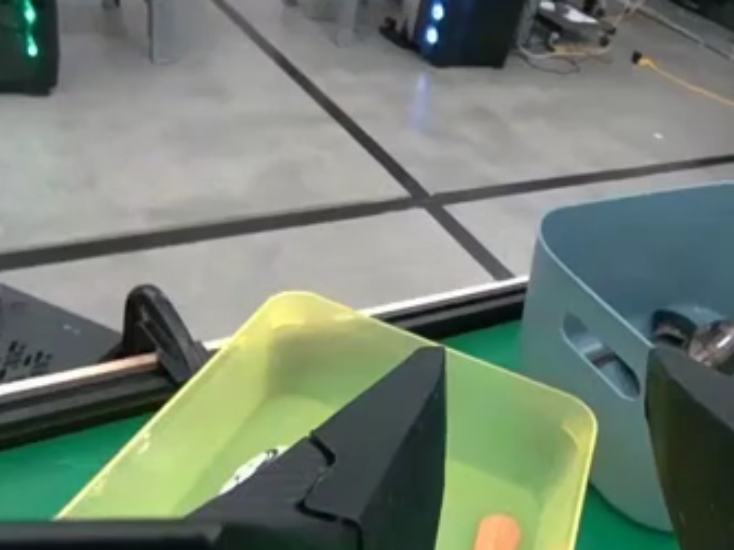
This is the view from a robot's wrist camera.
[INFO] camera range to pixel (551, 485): 0.37 m.
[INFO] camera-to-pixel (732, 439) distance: 0.07 m.
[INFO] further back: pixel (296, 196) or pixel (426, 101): Pixel (426, 101).
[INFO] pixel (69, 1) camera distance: 3.12 m.
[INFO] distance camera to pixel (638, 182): 2.65 m.
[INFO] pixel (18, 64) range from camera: 2.38 m.
